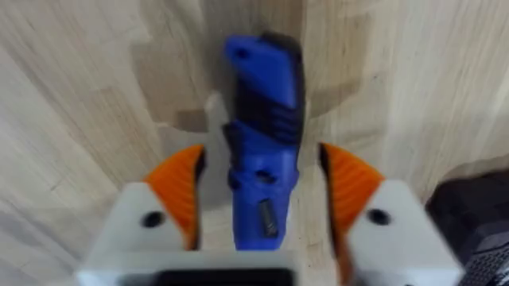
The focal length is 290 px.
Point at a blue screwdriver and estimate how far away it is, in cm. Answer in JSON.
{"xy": [262, 71], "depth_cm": 17.6}
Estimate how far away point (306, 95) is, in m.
0.218
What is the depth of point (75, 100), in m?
0.191
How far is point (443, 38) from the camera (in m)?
0.205
